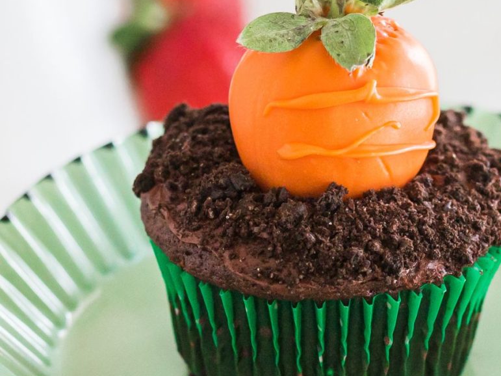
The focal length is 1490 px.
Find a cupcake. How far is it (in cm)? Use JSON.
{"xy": [327, 213], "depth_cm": 26.0}
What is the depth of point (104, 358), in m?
0.288
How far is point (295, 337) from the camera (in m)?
0.268
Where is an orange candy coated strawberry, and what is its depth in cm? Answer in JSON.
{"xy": [334, 83], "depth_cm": 25.7}
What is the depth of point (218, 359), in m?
0.279
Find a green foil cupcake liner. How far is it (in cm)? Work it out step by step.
Position in the image: (328, 347)
Edges: (179, 350), (469, 344)
Size in the image = √((469 - 179)² + (350 - 344)²) = 290 px
Actual size ≈ 5.3 cm
Distance = focal length · actual size / size in the image = 1490 · 5.3 / 290 = 27.2 cm
